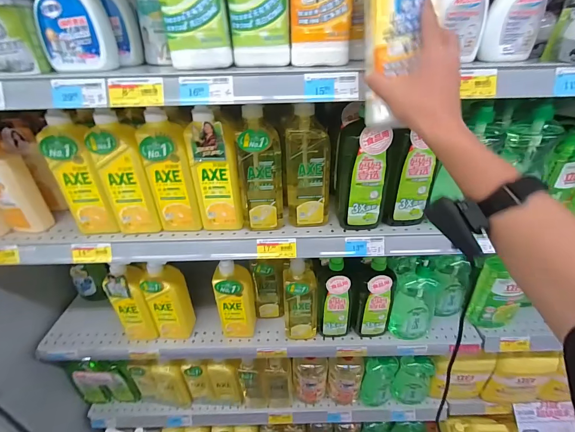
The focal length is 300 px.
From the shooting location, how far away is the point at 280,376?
3.007 ft

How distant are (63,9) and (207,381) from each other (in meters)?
0.934

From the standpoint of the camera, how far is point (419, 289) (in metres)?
0.738

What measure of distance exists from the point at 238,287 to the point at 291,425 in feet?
2.176

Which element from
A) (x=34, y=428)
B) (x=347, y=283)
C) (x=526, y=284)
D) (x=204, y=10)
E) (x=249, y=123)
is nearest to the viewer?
(x=526, y=284)

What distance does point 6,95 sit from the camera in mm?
445

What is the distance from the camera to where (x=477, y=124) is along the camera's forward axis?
0.537 metres

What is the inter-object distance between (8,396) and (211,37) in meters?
1.049

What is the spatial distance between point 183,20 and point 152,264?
525 millimetres

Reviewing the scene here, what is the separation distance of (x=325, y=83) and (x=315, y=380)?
33.80 inches

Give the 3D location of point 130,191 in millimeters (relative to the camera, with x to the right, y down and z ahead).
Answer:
(-296, -46, 578)

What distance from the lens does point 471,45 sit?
0.453 metres

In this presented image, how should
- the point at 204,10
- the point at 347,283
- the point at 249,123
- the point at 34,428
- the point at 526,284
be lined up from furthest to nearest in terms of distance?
the point at 34,428 → the point at 347,283 → the point at 249,123 → the point at 204,10 → the point at 526,284

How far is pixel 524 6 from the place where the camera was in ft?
1.412

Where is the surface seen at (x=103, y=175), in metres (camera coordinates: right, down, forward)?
(-0.330, -0.074, 0.552)

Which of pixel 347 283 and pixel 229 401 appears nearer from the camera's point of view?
pixel 347 283

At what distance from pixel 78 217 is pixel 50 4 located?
35.5cm

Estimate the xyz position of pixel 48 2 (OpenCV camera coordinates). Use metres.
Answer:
(-0.327, -0.292, 0.420)

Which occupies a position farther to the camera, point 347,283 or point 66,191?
point 347,283

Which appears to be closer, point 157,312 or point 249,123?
point 249,123

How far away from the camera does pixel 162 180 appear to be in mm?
565

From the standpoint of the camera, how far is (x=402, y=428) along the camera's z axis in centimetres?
106.1

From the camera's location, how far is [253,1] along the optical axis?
1.388 feet
